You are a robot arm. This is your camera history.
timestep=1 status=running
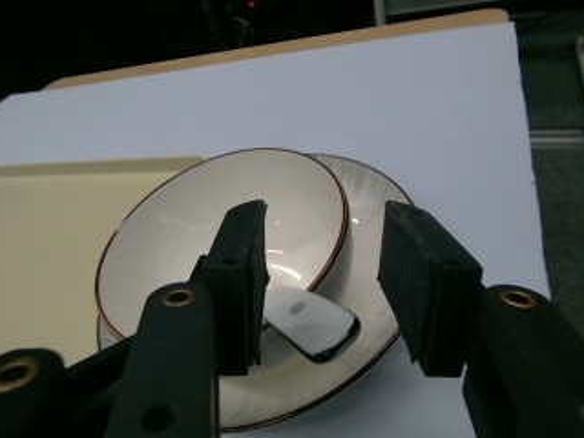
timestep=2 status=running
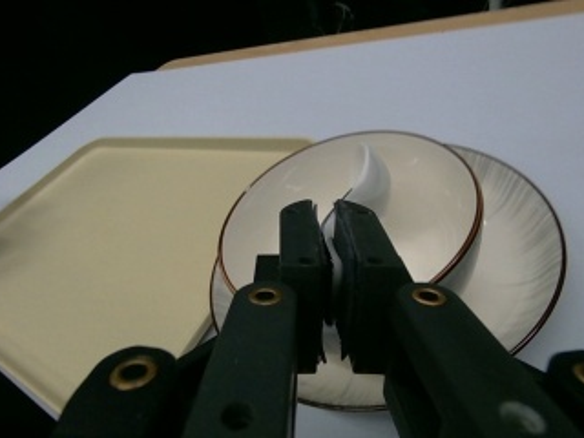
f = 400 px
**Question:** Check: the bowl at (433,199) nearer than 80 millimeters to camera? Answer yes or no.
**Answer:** no

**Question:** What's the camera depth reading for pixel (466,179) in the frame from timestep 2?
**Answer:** about 165 millimeters

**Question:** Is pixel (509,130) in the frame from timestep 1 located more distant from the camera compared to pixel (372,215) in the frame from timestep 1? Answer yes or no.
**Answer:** yes

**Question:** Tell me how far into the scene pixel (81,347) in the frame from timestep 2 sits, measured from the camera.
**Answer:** about 275 millimeters

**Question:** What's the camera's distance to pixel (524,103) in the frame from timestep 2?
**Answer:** about 313 millimeters

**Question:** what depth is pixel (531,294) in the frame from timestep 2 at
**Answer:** about 175 millimeters

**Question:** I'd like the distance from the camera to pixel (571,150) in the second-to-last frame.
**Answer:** about 1231 millimeters

